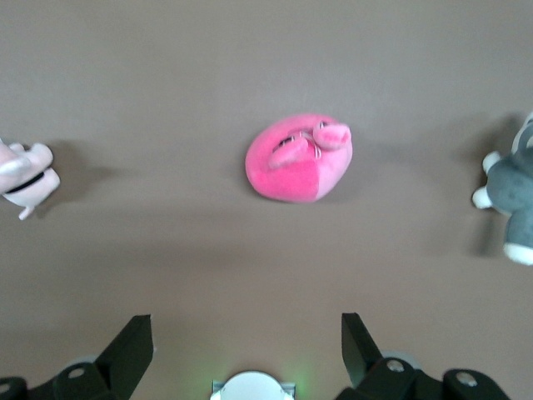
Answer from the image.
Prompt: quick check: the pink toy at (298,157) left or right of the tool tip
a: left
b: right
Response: b: right

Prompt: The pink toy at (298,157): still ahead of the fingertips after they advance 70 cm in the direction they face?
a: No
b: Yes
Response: a: No

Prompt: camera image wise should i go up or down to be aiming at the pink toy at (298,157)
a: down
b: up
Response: b: up

